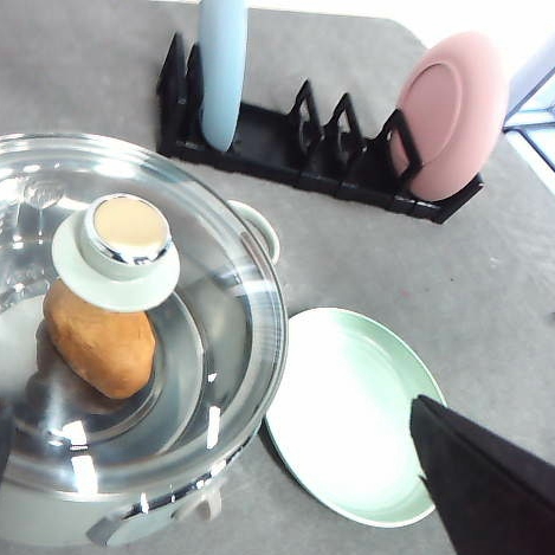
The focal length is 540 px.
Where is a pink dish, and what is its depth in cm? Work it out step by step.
Position in the image: (452, 114)
Edge pixels: (445, 38), (463, 187)
Span in pixels = √((463 − 445)² + (187 − 38)²) = 150 px
Actual span ≈ 17.6 cm
Depth = focal length × actual span / span in pixels = 540 × 17.6 / 150 = 63.4 cm
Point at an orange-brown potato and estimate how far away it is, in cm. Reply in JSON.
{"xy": [104, 348], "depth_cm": 34.8}
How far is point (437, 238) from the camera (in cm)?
72.4
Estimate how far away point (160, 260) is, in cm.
29.1
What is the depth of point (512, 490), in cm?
8.3
